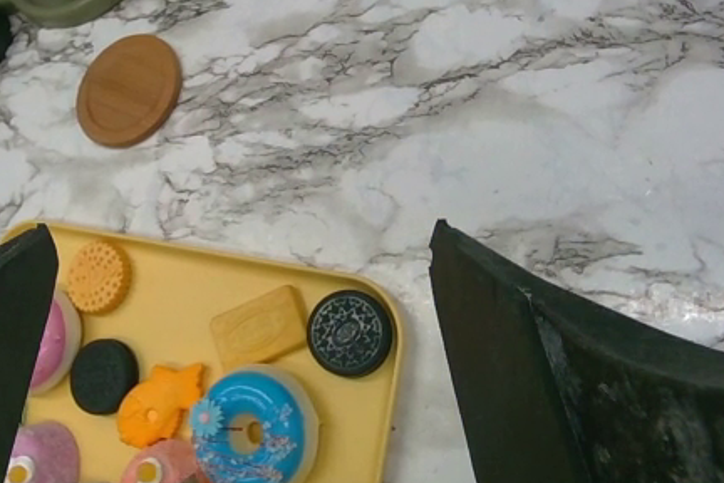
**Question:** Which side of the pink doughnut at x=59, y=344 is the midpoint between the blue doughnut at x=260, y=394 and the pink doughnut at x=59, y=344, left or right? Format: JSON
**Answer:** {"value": "right"}

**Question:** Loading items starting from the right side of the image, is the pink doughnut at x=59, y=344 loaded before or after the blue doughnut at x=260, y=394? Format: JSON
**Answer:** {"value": "after"}

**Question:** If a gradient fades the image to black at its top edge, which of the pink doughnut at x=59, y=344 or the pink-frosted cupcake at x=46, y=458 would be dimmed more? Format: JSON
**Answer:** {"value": "the pink doughnut"}

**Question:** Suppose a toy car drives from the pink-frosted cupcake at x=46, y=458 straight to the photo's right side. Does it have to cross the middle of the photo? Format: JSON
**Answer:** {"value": "yes"}

